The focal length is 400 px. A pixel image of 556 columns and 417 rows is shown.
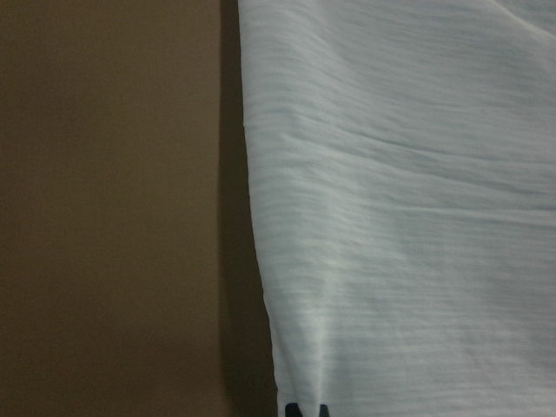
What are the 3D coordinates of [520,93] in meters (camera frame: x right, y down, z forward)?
(0.131, -0.064, 0.218)

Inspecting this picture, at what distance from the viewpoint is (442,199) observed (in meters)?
0.191

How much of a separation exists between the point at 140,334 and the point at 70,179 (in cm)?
6.6

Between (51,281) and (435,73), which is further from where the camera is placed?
(435,73)

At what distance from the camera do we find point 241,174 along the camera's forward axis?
0.572 ft

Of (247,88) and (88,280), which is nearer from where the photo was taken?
(88,280)

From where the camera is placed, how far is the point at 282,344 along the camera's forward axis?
150 millimetres

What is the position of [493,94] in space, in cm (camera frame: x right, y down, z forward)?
(11.3, -6.2, 21.3)

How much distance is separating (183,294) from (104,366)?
3.7cm

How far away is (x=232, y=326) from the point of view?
0.161 m

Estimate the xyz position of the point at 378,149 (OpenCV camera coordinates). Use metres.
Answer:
(0.046, -0.028, 0.186)

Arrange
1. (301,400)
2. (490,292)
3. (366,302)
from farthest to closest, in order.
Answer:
(490,292) > (366,302) > (301,400)

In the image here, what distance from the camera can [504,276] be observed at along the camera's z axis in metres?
0.191

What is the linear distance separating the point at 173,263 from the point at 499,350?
14.9 centimetres

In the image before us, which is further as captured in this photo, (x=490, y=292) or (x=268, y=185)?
(x=490, y=292)

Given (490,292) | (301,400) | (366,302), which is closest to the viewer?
(301,400)

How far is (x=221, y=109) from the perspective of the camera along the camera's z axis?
0.178 meters

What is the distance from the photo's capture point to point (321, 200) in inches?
6.47

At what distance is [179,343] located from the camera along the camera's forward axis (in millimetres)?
155

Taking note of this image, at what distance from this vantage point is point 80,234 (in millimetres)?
154

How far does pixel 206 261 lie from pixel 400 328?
0.283 feet

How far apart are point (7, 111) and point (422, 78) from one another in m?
0.186
